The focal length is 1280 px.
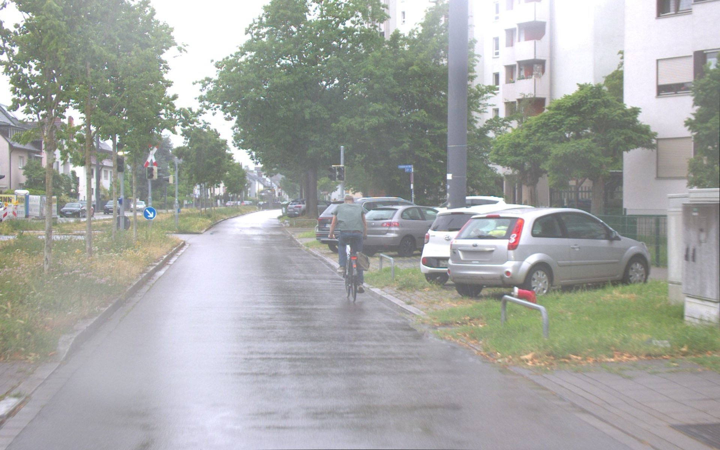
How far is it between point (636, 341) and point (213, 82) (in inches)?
2700

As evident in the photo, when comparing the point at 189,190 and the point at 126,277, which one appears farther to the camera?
the point at 189,190

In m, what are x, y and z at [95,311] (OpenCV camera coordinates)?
(-3.12, 1.07, 15.25)

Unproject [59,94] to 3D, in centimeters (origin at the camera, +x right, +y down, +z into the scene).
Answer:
(-443, -187, 1910)

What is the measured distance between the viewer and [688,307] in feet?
53.5

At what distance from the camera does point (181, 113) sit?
121 ft

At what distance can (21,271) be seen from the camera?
18.1 metres

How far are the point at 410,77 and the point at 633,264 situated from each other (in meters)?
55.9

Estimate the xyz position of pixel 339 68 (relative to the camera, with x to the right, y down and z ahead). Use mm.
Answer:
(-1052, -8627, 73634)

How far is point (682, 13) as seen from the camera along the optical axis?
44.3 m

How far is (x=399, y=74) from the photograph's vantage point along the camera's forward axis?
73173 mm

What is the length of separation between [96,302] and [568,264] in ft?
25.9

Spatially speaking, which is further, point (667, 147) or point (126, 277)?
point (667, 147)

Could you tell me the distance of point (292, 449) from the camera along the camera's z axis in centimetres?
799

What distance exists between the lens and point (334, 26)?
7447 cm

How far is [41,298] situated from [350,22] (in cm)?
6335

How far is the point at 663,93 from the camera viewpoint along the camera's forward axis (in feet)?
148

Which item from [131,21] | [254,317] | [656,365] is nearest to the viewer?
[656,365]

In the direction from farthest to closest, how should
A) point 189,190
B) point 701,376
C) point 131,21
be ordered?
point 189,190 > point 131,21 > point 701,376

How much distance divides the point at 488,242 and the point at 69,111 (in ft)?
22.1

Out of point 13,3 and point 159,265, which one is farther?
point 159,265

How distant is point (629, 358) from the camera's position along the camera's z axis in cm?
1240

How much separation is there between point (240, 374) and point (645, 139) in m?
34.0
